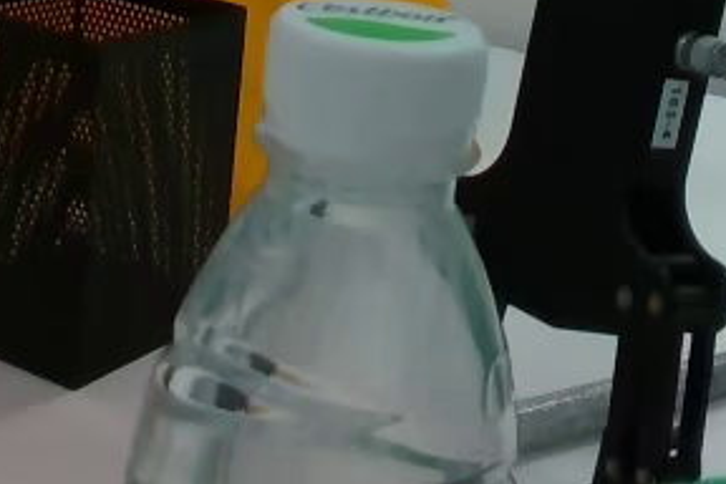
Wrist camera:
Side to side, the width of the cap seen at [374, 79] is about 3.0 cm.
